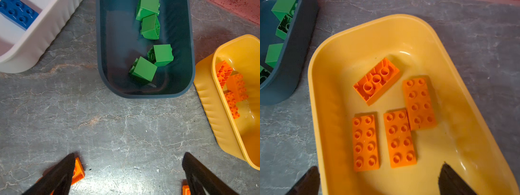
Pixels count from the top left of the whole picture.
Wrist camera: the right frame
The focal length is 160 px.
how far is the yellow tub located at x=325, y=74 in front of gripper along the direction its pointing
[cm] 14.0 centimetres
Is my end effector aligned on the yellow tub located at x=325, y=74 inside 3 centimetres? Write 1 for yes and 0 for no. 0
